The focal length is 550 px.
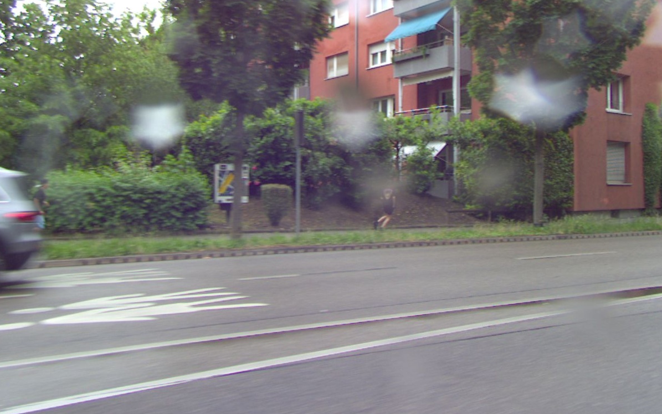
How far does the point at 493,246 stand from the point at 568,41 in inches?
268

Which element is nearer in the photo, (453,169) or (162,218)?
(162,218)

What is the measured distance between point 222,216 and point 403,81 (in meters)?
14.9

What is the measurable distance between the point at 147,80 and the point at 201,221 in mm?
13905

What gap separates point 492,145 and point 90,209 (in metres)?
14.9

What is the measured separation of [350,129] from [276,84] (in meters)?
6.23

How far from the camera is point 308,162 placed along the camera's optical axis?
684 inches

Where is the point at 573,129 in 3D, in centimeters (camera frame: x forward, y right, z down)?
(2138, 889, -279)

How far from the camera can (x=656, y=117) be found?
25.7 meters

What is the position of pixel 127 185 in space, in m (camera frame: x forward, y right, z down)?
(13.50, -5.24, -0.52)

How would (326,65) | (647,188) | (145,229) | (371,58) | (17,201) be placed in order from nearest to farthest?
1. (17,201)
2. (145,229)
3. (647,188)
4. (371,58)
5. (326,65)

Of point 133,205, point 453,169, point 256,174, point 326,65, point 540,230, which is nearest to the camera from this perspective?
point 133,205

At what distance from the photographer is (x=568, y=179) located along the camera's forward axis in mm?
21285

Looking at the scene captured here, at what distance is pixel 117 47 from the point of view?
22.9m

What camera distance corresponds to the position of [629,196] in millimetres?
24411

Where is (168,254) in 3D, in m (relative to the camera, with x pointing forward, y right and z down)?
(10.72, -3.27, 0.91)

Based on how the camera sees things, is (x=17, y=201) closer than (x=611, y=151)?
Yes

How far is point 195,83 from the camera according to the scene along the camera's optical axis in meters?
11.5

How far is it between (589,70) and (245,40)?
10.2m

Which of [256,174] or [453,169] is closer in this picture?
[256,174]

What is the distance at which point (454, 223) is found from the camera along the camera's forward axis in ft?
51.5

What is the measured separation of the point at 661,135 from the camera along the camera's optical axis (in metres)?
25.8

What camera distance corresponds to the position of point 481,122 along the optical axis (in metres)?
19.6
